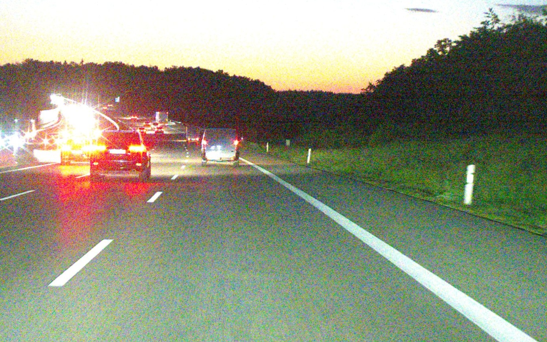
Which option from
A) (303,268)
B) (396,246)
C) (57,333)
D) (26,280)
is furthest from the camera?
(396,246)

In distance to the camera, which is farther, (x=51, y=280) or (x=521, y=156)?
(x=521, y=156)

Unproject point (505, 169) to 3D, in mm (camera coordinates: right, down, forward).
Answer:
(6768, -51, 40333)

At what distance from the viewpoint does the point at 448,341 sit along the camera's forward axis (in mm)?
10309

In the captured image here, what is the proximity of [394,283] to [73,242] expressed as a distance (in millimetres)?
5919

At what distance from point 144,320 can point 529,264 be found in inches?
276

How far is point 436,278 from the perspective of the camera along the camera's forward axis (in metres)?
14.9

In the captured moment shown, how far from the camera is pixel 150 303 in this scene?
12299 mm

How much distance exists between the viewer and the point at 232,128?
69.7m

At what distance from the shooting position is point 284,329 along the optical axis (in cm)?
1074

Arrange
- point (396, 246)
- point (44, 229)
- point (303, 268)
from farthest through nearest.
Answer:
point (44, 229) > point (396, 246) > point (303, 268)

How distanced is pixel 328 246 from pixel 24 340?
9195 millimetres

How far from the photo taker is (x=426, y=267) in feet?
53.3

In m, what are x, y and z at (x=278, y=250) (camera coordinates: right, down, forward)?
(0.07, 1.04, 18.25)

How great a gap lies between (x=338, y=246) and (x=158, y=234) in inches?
128

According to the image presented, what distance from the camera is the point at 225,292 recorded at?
524 inches

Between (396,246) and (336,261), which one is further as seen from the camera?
(396,246)

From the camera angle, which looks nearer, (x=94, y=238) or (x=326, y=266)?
(x=326, y=266)

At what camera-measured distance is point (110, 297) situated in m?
12.8

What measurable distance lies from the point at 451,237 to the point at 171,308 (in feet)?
31.6

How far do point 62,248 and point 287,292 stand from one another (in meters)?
5.49

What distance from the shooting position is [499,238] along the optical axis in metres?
21.1

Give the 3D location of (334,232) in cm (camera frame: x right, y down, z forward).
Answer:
(97, 97, 2179)
